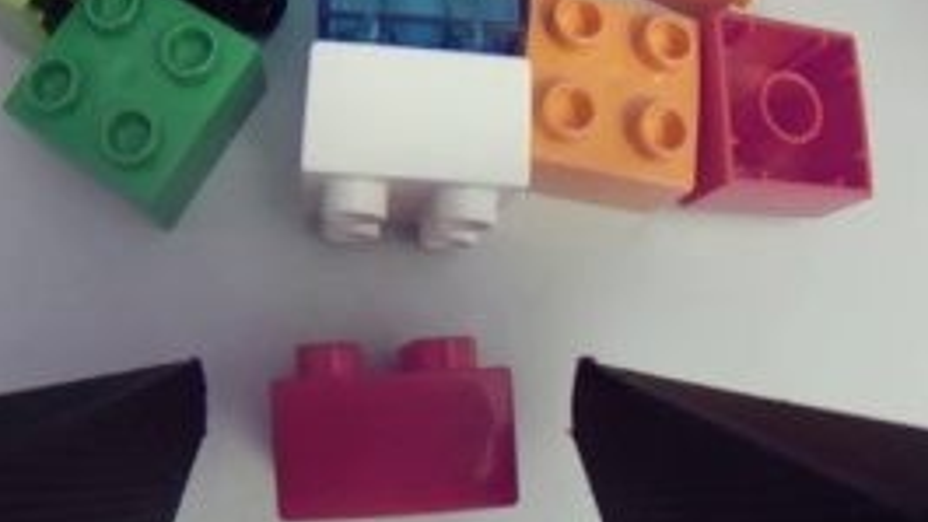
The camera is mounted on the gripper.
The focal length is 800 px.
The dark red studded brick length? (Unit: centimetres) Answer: In real life, the dark red studded brick is about 3.1 cm long.
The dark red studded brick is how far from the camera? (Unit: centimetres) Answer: The dark red studded brick has a depth from the camera of 9.9 cm.
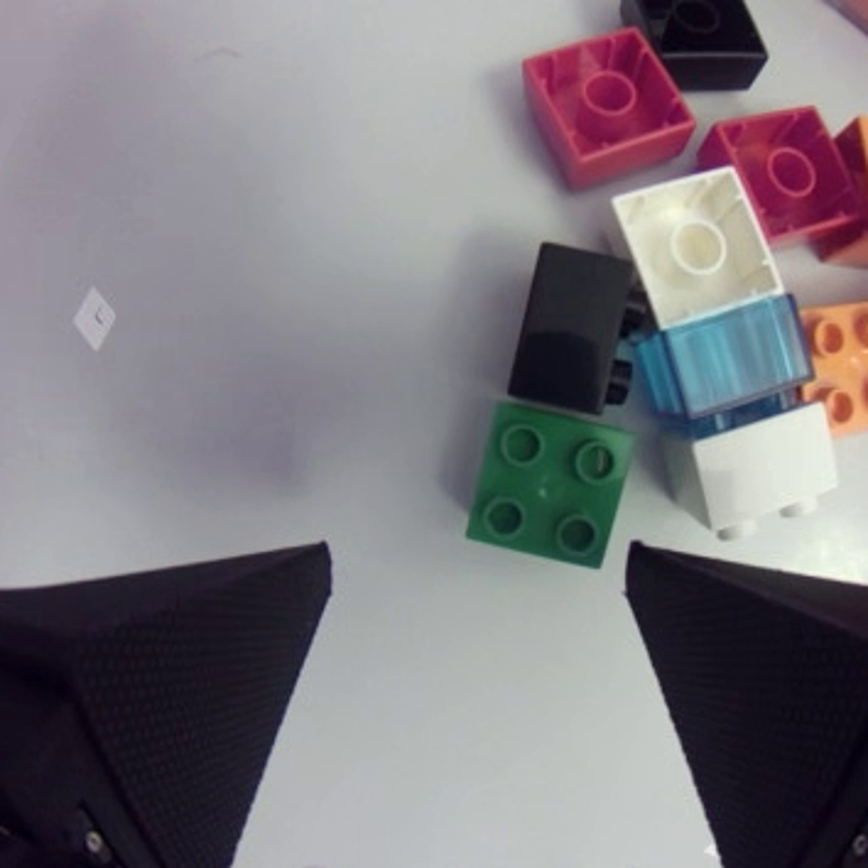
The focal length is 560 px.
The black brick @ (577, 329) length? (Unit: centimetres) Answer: In real life, the black brick @ (577, 329) is about 3.1 cm long.
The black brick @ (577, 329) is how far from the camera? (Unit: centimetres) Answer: The black brick @ (577, 329) has a depth from the camera of 10.7 cm.
